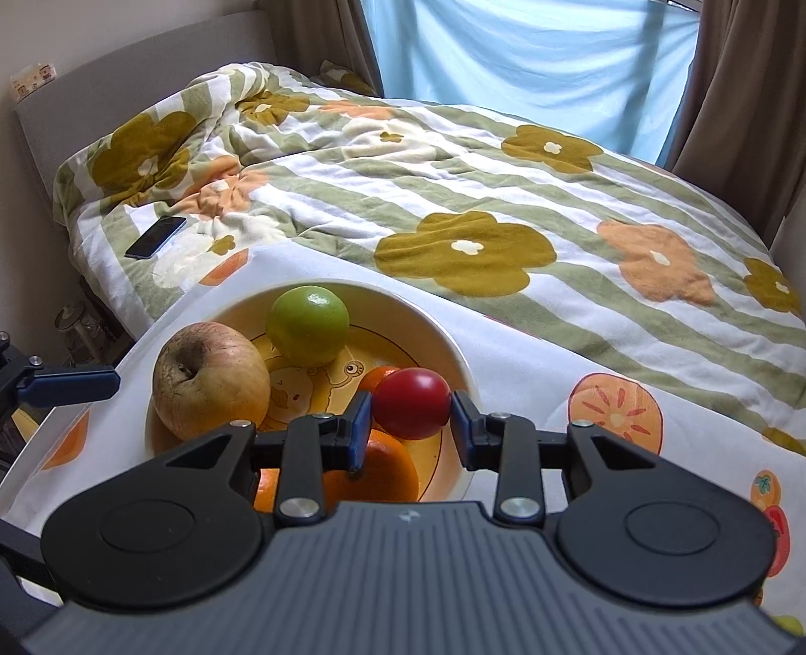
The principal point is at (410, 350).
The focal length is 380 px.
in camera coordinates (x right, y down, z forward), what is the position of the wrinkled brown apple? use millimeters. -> (-96, 37, 165)
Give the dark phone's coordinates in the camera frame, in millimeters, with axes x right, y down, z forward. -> (-514, -152, 636)
